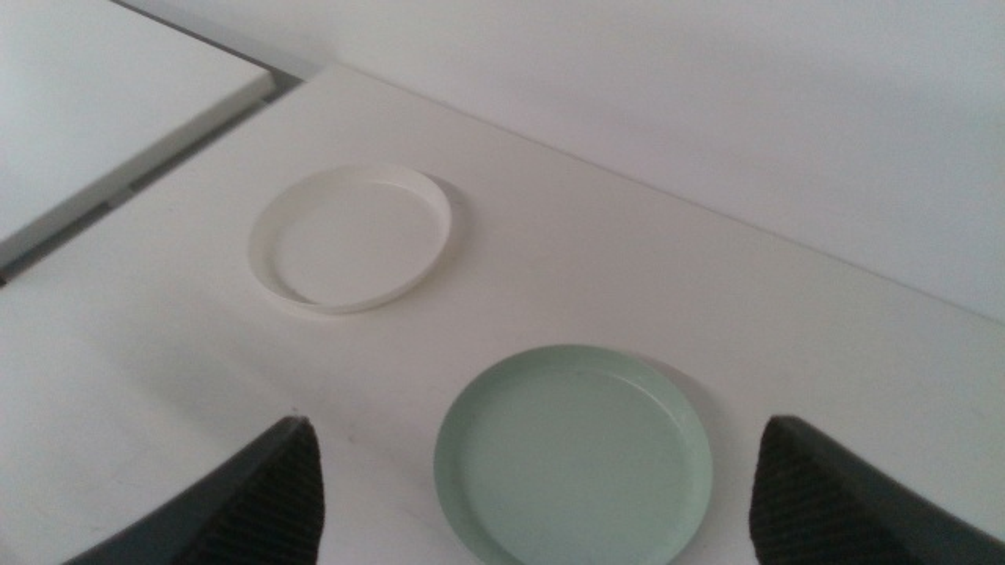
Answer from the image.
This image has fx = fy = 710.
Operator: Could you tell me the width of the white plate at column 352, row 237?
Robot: 18.1 cm.
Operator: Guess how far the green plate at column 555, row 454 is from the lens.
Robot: 49.9 cm.
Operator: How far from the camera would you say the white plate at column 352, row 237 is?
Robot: 65.6 cm.
